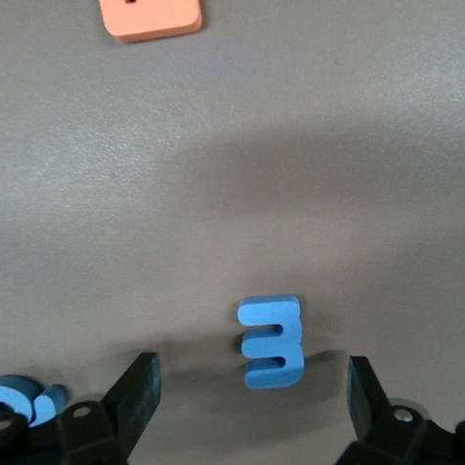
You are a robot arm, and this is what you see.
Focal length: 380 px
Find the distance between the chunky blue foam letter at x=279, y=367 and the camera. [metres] Estimated at 0.149 metres.
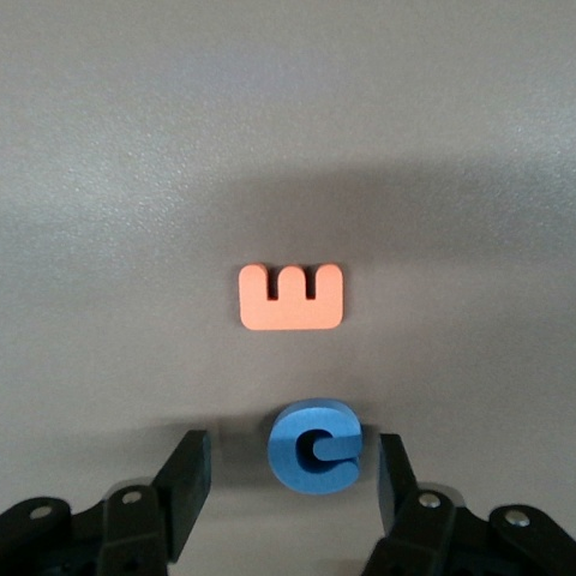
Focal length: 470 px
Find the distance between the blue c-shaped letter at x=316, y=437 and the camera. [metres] Estimated at 0.157 metres.
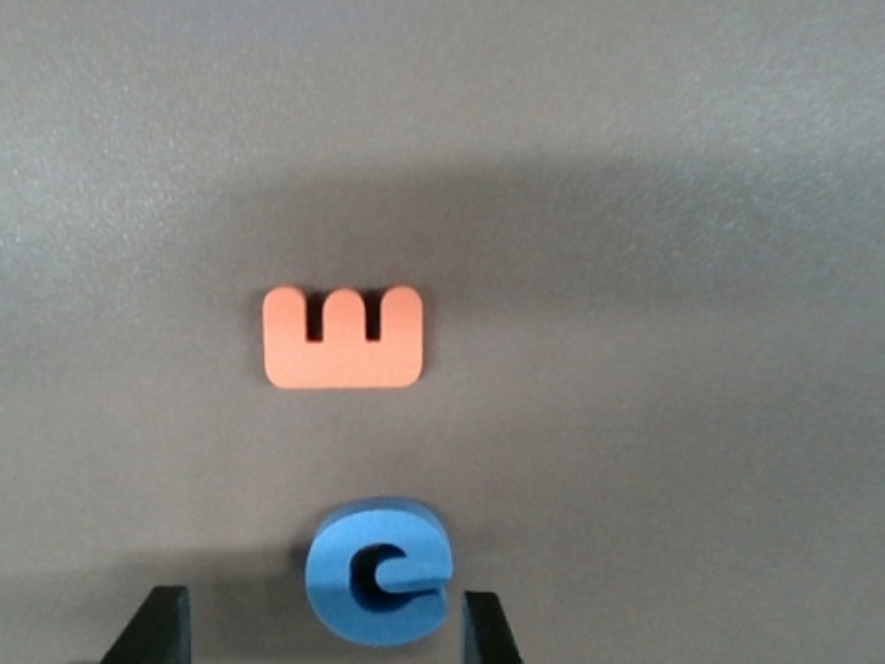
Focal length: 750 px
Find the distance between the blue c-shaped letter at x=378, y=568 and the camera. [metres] Estimated at 0.160 metres.
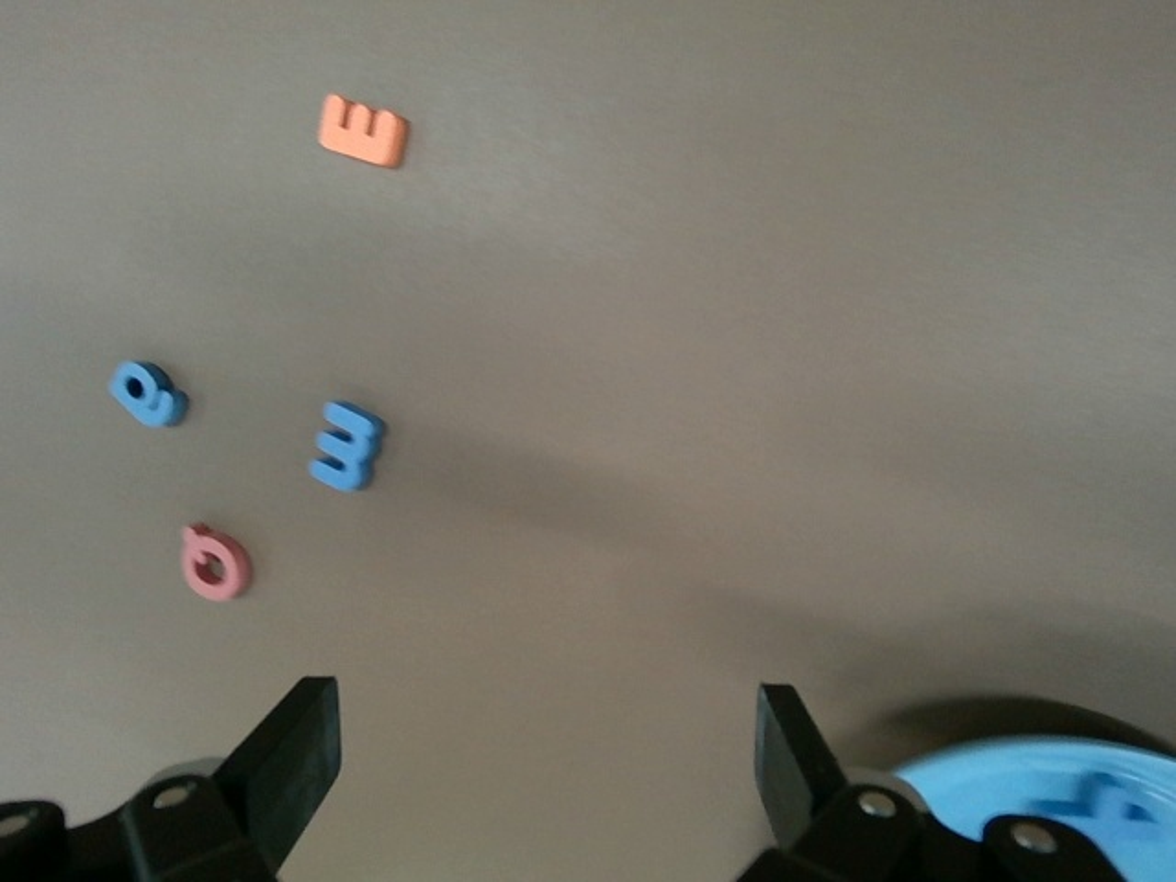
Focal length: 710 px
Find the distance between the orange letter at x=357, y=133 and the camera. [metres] Estimated at 0.277 metres.
